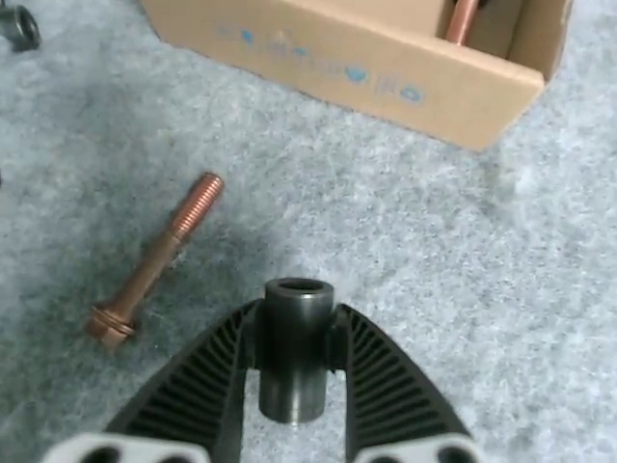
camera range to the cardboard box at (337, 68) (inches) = 6.5
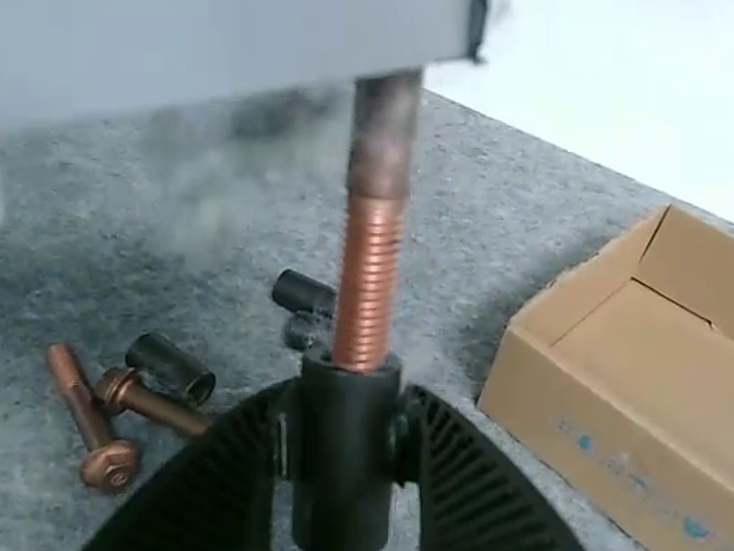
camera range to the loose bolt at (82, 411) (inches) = 9.6
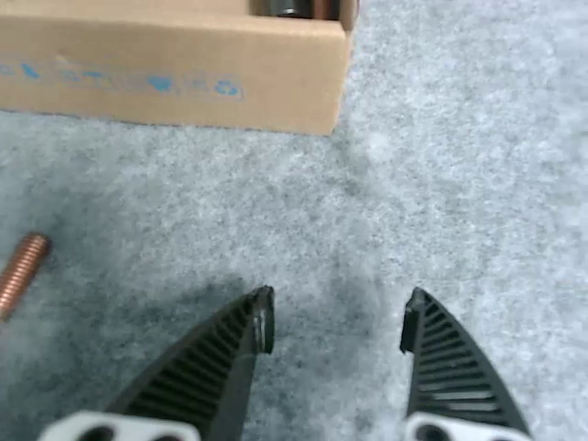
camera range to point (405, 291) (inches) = 5.5
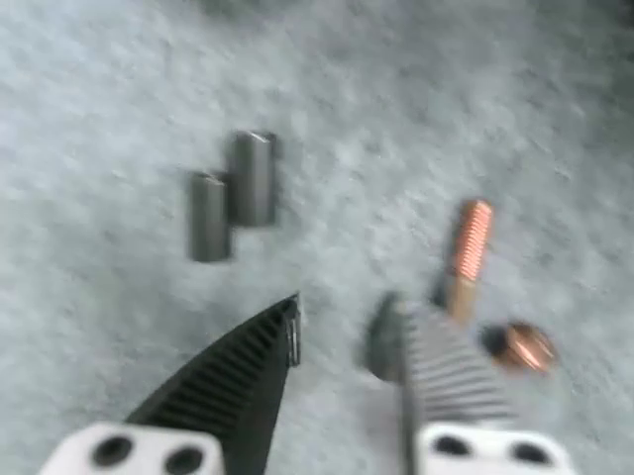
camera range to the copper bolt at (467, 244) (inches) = 6.4
